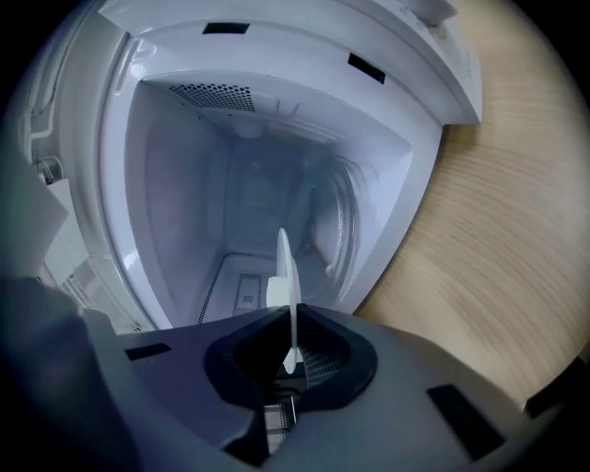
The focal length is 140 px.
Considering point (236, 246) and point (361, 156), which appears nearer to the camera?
point (361, 156)

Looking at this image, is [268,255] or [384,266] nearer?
[384,266]

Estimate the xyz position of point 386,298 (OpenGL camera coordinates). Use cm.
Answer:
(8.8, -6.0, -11.7)

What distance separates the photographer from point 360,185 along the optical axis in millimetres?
118

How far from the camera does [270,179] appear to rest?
308 mm

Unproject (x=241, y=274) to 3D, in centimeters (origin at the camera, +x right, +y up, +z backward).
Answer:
(-13.8, -9.3, -32.6)

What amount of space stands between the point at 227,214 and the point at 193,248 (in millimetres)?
131

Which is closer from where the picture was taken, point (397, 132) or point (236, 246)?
point (397, 132)

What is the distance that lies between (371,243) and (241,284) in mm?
294

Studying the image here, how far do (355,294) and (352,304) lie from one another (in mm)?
15

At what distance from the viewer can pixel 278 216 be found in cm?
35.4

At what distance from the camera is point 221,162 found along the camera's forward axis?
0.248 m

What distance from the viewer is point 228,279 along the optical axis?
0.290 m

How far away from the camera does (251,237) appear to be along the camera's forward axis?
0.364 metres

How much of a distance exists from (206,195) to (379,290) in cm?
31.7

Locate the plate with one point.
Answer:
(286, 268)

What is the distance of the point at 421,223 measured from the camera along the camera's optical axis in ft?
0.305

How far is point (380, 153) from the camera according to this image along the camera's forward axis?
0.087 meters
